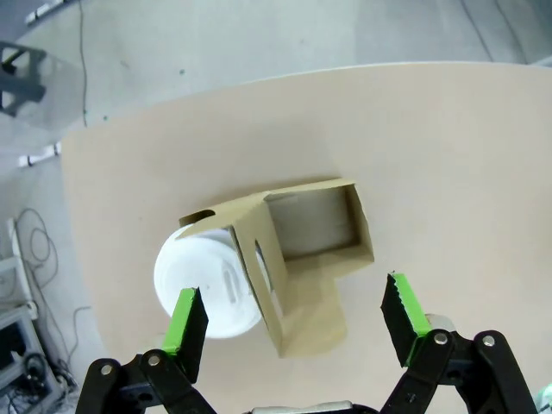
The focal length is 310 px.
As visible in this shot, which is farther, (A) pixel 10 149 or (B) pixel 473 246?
(A) pixel 10 149

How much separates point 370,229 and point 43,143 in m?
1.703

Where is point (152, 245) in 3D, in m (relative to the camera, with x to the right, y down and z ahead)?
(-0.166, 0.046, 0.398)

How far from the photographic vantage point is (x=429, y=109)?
0.358m

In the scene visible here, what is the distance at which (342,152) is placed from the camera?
1.219 ft

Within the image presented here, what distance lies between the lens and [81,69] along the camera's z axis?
4.188 ft

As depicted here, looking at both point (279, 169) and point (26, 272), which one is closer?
point (279, 169)

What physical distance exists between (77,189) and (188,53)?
1057 mm

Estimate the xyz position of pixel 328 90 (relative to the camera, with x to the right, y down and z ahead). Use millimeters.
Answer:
(65, -151, 366)

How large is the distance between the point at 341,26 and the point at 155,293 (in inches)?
49.32

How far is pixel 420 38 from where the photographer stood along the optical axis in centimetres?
112.2

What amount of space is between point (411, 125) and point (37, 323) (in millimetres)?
2096

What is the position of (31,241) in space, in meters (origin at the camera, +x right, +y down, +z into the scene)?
(-1.377, 0.171, 1.381)

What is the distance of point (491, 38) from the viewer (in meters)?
1.080

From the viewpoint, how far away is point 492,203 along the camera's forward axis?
0.361 metres

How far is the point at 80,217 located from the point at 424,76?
1.719ft

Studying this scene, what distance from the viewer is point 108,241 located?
0.403 m

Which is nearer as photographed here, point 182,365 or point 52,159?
point 182,365

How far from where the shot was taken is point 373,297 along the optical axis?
38.3 centimetres

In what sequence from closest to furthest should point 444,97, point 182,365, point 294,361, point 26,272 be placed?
point 182,365 < point 444,97 < point 294,361 < point 26,272

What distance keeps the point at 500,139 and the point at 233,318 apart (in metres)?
0.413

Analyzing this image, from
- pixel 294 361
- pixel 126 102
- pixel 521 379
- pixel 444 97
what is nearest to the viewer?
pixel 521 379

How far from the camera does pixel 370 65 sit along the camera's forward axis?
36.1cm
